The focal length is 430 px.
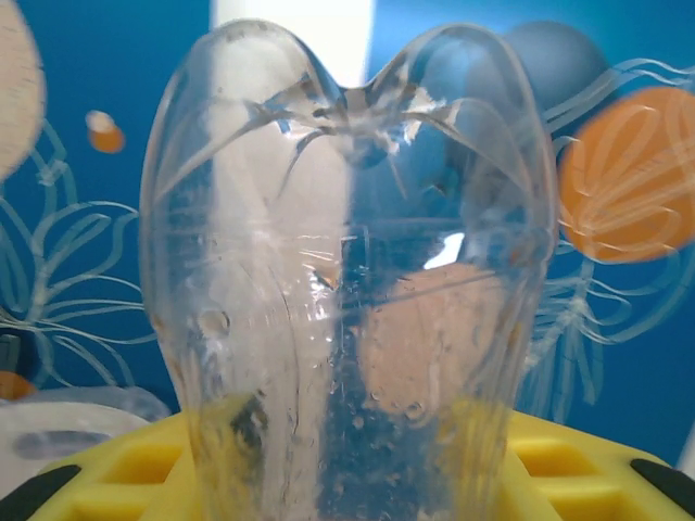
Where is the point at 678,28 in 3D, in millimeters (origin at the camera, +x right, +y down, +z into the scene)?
(277, -194, 356)

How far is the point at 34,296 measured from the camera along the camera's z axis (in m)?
0.390

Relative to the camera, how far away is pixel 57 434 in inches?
14.34

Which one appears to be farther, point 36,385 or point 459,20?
point 36,385

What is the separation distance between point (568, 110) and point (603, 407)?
31.5cm

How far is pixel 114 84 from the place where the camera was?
34.4cm

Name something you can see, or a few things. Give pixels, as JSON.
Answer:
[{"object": "clear bottle", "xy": [348, 271]}]

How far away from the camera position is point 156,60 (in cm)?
34.0

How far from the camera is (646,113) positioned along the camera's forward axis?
37.3 cm

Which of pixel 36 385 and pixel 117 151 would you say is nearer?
pixel 117 151

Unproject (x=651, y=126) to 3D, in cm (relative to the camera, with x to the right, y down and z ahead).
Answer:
(27.0, -11.9, 37.6)

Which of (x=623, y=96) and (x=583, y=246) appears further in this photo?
(x=583, y=246)

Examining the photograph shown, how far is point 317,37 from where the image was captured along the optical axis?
0.342m

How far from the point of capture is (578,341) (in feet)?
1.420

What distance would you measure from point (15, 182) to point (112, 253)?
0.314 ft

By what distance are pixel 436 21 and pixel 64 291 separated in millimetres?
404

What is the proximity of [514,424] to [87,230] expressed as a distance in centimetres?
40.1

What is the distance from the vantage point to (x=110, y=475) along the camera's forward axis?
63 mm
